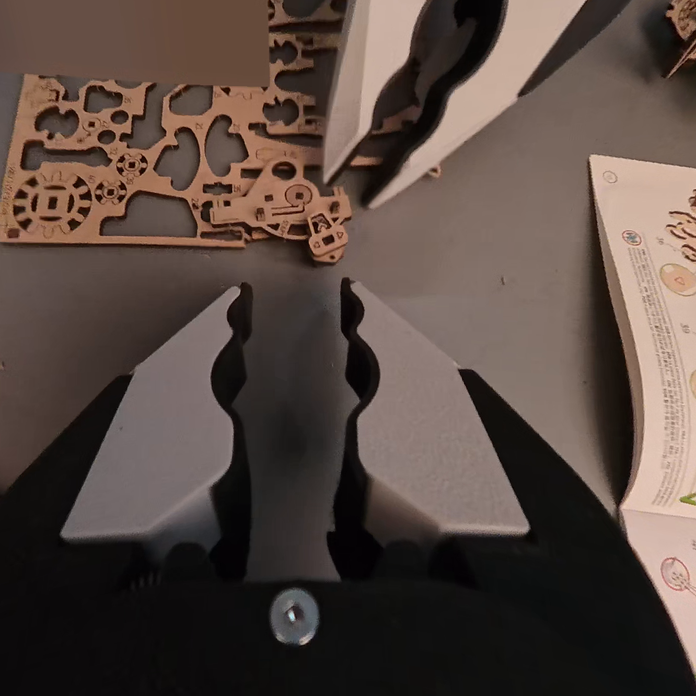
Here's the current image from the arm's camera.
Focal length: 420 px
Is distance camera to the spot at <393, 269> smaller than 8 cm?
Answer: No
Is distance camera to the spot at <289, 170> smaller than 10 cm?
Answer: No
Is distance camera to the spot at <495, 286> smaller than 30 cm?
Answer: Yes
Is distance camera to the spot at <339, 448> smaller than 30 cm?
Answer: Yes
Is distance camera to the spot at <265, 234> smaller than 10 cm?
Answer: No
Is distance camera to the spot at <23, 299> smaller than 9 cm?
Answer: No
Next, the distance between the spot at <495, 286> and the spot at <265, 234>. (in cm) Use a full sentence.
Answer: Between the spot at <495, 286> and the spot at <265, 234>, the distance is 9.8 cm.
